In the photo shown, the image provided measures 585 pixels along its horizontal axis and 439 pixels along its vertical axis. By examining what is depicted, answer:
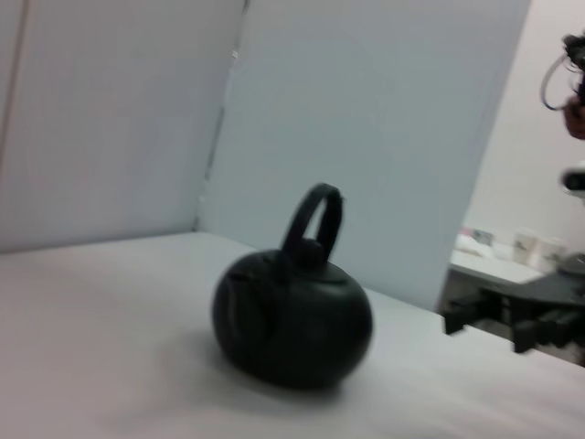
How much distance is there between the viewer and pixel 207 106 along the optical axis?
2.820ft

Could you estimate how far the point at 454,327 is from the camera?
440mm

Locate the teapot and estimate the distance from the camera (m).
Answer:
(292, 315), 0.403 m

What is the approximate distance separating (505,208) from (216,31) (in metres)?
2.07

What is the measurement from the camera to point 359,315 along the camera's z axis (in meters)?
0.43

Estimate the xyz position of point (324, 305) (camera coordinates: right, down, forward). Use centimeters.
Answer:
(2.8, 6.2, 41.2)

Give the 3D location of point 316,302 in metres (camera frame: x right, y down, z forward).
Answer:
(0.022, 0.060, 0.411)

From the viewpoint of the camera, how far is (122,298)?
531 millimetres

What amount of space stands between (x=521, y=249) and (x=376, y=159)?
171.0 centimetres

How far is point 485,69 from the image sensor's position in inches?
30.77

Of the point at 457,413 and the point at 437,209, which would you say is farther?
the point at 437,209

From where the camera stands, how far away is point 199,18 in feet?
2.53

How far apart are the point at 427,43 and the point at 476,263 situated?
1280 mm

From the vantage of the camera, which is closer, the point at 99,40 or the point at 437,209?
the point at 99,40

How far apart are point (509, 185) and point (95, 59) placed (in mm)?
2296

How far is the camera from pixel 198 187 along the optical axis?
35.79 inches

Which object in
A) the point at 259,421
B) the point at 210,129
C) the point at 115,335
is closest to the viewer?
the point at 259,421

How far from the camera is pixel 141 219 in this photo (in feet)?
2.56
